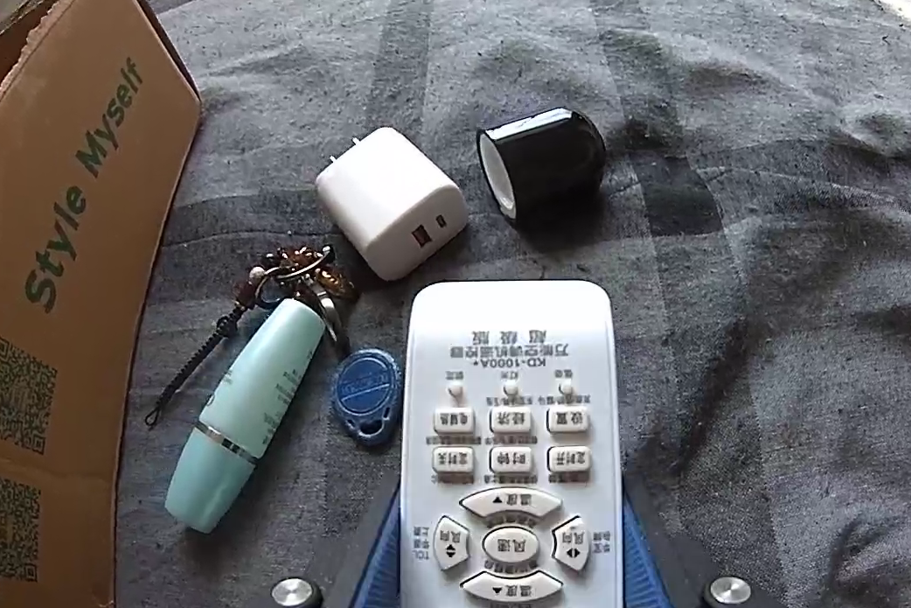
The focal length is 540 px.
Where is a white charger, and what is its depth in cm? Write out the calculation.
Pixel: (398, 206)
Edges: (345, 234), (434, 165)
Apparent size = √((434 − 345)² + (234 − 165)²) = 113 px
Physical size ≈ 4.1 cm
Distance = focal length × physical size ÷ apparent size = 540 × 4.1 ÷ 113 = 19.6 cm
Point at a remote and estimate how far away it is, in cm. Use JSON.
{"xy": [510, 455], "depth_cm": 11.2}
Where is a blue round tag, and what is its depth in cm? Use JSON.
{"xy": [369, 380], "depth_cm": 17.7}
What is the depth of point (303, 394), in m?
0.183
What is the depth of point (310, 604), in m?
0.076
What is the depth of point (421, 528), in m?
0.109
